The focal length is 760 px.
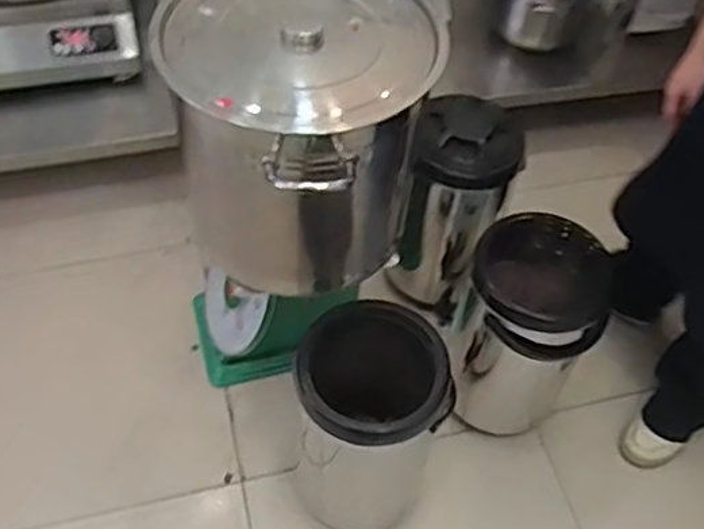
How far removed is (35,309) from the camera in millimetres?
1669

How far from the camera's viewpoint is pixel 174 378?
61.13 inches

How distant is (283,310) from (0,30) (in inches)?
36.05

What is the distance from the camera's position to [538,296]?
1285 mm

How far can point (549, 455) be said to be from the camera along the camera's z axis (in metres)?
1.491

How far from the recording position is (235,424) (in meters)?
1.505

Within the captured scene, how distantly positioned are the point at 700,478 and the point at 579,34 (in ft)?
3.691

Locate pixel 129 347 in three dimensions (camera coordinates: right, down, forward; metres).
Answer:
(-0.462, 0.171, 1.580)

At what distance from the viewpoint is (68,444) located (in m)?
1.468

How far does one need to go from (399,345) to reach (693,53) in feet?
2.038

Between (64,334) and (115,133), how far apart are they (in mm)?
495

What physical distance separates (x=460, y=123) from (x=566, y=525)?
31.35 inches

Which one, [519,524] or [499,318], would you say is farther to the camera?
[519,524]

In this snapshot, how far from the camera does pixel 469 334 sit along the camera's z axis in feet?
4.508

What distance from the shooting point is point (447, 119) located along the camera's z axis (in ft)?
4.612

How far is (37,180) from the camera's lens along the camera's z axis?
1870mm

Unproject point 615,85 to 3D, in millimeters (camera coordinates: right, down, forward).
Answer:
(665, -450, 1930)

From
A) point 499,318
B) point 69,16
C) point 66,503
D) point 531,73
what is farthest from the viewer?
point 531,73

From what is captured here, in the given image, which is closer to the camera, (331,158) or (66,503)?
(331,158)

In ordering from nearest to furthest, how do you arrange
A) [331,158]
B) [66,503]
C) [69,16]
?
[331,158] < [66,503] < [69,16]

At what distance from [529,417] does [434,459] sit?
211 millimetres

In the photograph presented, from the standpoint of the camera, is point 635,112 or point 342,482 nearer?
point 342,482

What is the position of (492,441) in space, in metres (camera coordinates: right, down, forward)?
(0.273, 0.344, 1.480)
